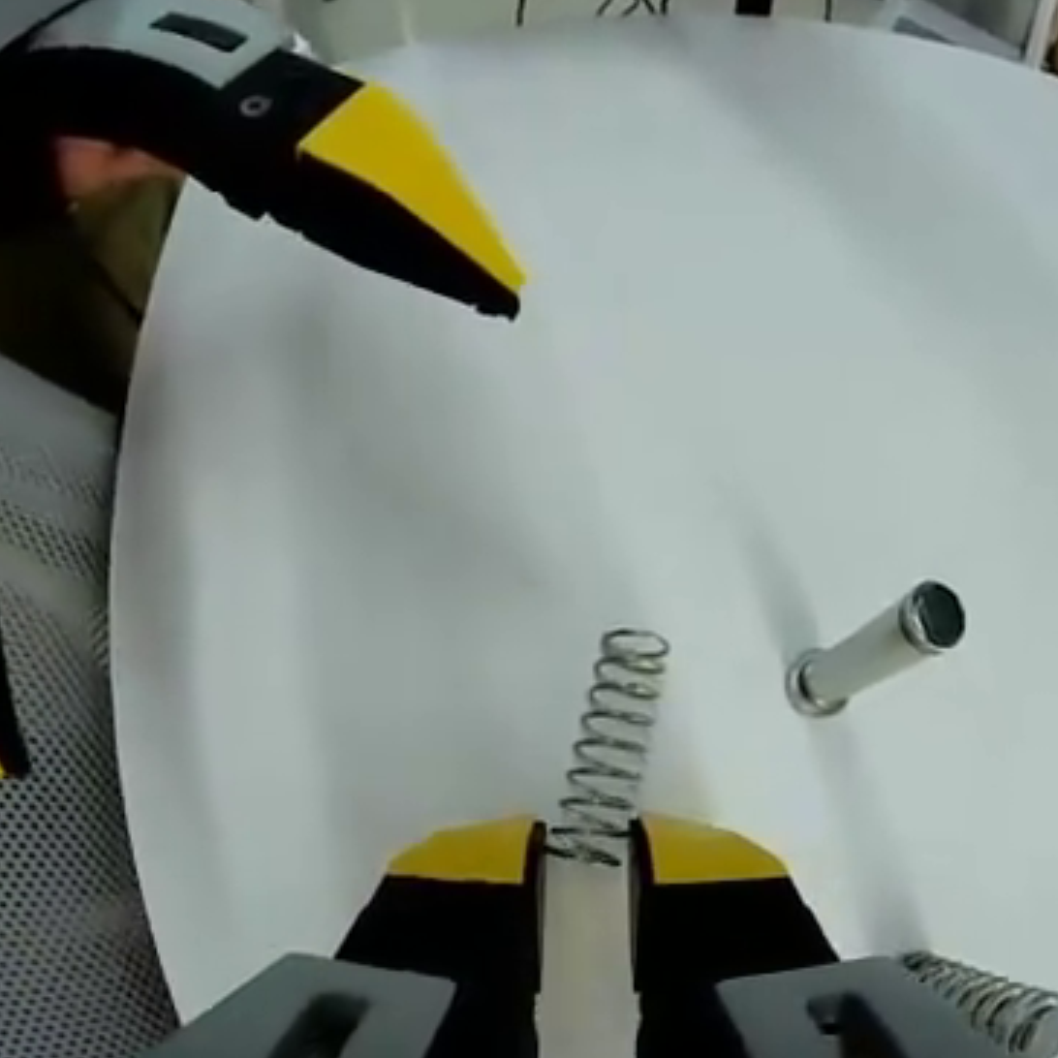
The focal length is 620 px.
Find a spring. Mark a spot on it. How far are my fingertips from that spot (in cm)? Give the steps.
Where the fingertips would meet: at (586, 835), depth: about 12.5 cm
Spring: at (632, 672), depth: about 13.6 cm
Ahead = object depth - fingertip depth = 13.6 - 12.5 = 1.1 cm
Right of the fingertips: about 1.0 cm
Down from the fingertips: about -3.5 cm
Straight-line distance = sqrt(ahead^2 + right^2 + down^2) = sqrt(1.1^2 + 1.0^2 + (-3.5)^2) = 3.8 cm
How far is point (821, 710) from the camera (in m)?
0.131
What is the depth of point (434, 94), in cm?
25.8
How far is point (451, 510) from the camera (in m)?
0.154
